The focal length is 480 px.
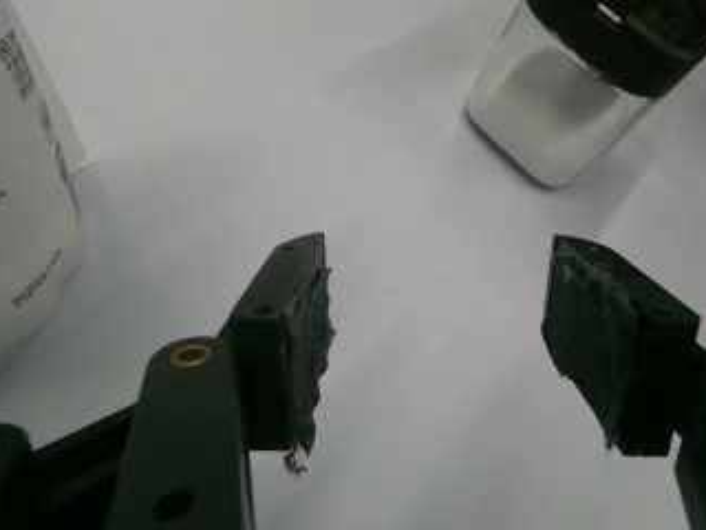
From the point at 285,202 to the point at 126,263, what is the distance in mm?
63

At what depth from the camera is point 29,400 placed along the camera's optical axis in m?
0.147

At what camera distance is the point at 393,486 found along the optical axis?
15.6cm

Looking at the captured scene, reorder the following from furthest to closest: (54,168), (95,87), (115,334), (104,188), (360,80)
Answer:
(360,80)
(95,87)
(104,188)
(115,334)
(54,168)

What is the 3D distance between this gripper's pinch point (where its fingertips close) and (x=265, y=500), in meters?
0.090

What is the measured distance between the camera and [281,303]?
0.079 m

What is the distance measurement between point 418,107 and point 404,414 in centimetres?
15.6

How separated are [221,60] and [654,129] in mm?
258

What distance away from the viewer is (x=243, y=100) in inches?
8.74

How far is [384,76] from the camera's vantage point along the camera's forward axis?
0.825ft

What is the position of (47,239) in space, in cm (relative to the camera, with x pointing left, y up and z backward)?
(8.6, 0.7, -14.1)

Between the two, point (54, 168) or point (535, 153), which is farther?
point (535, 153)

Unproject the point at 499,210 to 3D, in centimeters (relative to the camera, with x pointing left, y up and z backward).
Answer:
(-7.0, 2.6, -22.5)

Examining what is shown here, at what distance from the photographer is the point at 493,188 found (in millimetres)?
230

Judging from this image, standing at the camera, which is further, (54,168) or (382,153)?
(382,153)

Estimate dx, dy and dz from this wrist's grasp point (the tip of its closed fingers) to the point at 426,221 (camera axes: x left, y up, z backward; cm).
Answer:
(-1.4, 2.1, -10.1)

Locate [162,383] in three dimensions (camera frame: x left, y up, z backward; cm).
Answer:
(2.6, -1.6, -6.8)

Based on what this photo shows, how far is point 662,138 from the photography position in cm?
28.4

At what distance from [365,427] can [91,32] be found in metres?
0.208

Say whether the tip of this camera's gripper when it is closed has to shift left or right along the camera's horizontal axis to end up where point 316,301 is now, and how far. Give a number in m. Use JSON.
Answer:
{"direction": "left", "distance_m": 0.026}

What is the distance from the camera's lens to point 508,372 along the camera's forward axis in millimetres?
185

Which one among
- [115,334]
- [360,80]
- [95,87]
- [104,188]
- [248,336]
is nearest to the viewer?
[248,336]

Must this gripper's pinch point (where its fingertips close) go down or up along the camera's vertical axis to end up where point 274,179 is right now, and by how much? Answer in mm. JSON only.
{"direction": "up", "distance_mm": 38}

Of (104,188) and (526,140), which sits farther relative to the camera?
(526,140)

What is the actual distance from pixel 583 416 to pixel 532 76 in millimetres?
147

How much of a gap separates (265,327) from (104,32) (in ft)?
0.696

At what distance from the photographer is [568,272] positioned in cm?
9.8
